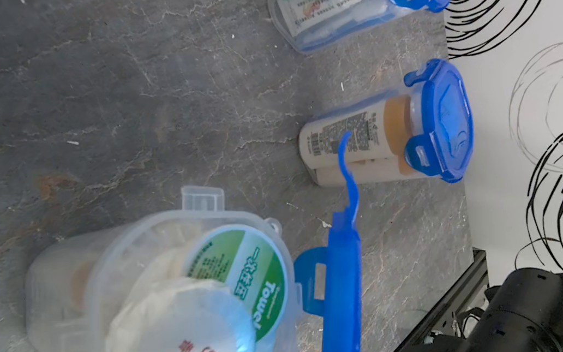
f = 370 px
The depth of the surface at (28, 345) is 21.4cm.
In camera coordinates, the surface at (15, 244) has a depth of 21.9cm.
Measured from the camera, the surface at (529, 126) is 60.9cm away.
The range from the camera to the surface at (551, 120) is 58.5cm.
